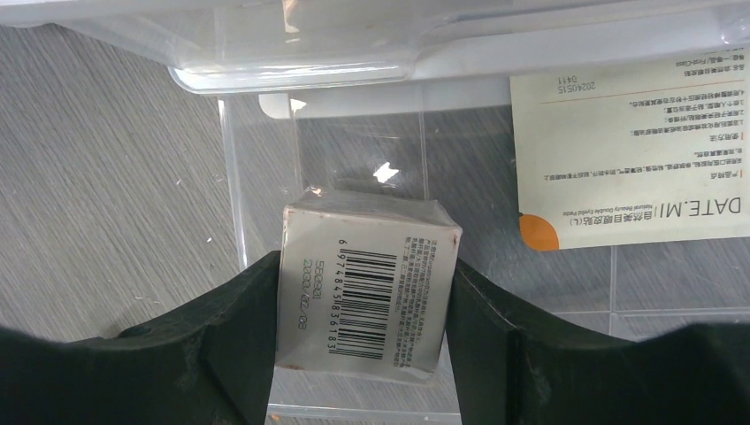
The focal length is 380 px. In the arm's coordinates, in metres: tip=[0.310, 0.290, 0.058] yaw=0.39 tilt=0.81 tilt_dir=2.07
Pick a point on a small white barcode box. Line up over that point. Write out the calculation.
Small white barcode box: pixel (371, 243)
Where the gripper would land: (362, 263)
Offset right in the picture ≈ 0.006 m
Offset up in the picture ≈ 0.012 m
Picture right, in the arm's axes = (cos(yaw), sin(yaw)) = (cos(0.39), sin(0.39)) = (0.925, 0.380)
Picture up, in the arm's axes = (-sin(yaw), cos(yaw)) = (-0.380, 0.925)
Move = offset right × picture right + offset up × picture up = 0.006 × (0.925, 0.380) + 0.012 × (-0.380, 0.925) = (0.001, 0.013) m
Goal = tip + move = (0.310, 0.290) + (0.001, 0.013) = (0.311, 0.303) m
Length of the move = √(0.001² + 0.013²) = 0.013 m
Already lined up (within 0.02 m)? 0.013 < 0.02, so yes
